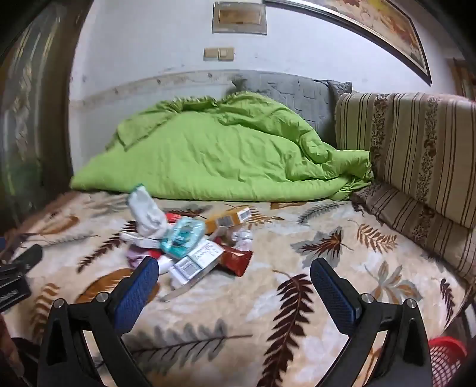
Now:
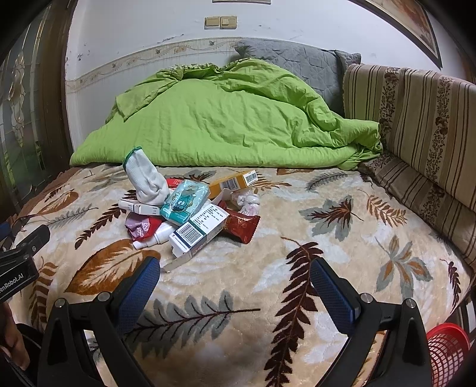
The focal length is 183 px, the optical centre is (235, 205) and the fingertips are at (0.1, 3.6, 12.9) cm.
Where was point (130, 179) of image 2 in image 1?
[132, 213]
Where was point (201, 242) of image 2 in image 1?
[198, 275]
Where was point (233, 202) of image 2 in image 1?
[228, 237]
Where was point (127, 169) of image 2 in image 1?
[130, 204]
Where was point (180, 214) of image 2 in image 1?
[178, 249]
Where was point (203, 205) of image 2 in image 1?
[200, 242]
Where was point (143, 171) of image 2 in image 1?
[144, 206]
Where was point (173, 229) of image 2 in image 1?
[172, 262]
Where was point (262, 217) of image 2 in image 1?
[255, 251]
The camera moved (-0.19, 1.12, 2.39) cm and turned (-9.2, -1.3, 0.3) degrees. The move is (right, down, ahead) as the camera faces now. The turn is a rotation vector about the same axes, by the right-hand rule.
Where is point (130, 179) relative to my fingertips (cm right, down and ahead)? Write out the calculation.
Same point in image 1: (132, 213)
Lens distortion: too large to triangulate
Estimated depth: about 24.3 cm
Right of the camera: about -15.8 cm
Down from the camera: about -4.0 cm
Offset = (right, down, depth) - fingertips = (-15.8, -4.0, 24.3) - (0.1, 3.6, 12.9) = (-15.9, -7.6, 11.4) cm
Would closing now pinch that exact spot? no
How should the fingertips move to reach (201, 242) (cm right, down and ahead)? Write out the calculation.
Same point in image 1: (198, 275)
Lens distortion: small
With the camera's turn undone = (198, 275) rotated by (9.2, 1.3, -0.3) degrees = (204, 243)
Parallax in x = 204 - 201 = 3 px, too small to triangulate
Estimated depth: about 22.6 cm
Right of the camera = (x - centre x) * depth / focal length = (201 - 235) * 22.6 / 183 = -4.2 cm
Down from the camera = (y - centre y) * depth / focal length = (242 - 205) * 22.6 / 183 = 4.6 cm
Offset = (right, down, depth) - fingertips = (-4.2, 4.6, 22.6) - (0.1, 3.6, 12.9) = (-4.3, 1.0, 9.7) cm
Would closing now pinch that exact spot? no
